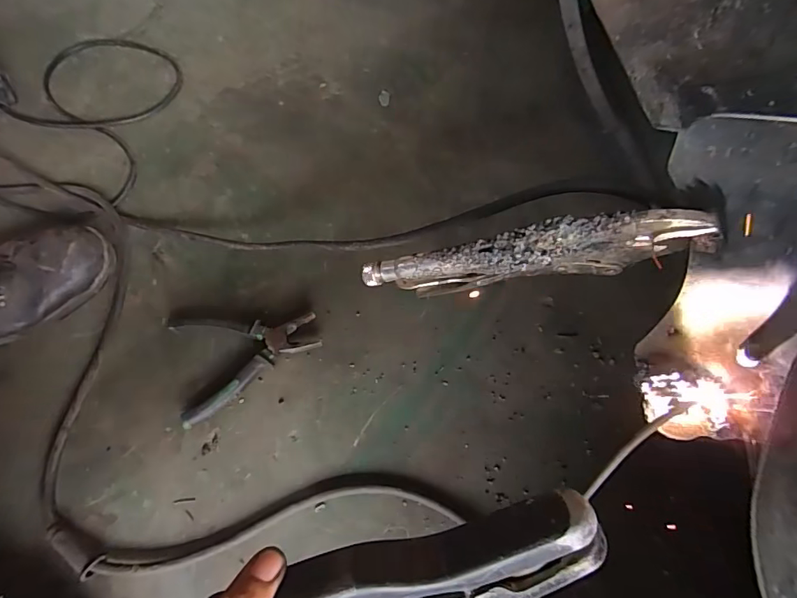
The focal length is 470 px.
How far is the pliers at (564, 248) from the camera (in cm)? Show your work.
Edge pixels: (362, 270), (719, 229)
Real span across the view ≈ 23.3 cm
Span in the image = √((719 - 362)² + (270 - 229)²) = 359 px
Depth = focal length × real span / span in the image = 470 × 23.3 / 359 = 30.5 cm
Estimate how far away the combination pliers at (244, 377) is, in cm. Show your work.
Edge pixels: (168, 319), (315, 318)
Real span across the view ≈ 16.6 cm
Span in the image = √((315 - 168)² + (319 - 318)²) = 147 px
Depth = focal length × real span / span in the image = 470 × 16.6 / 147 = 53.1 cm
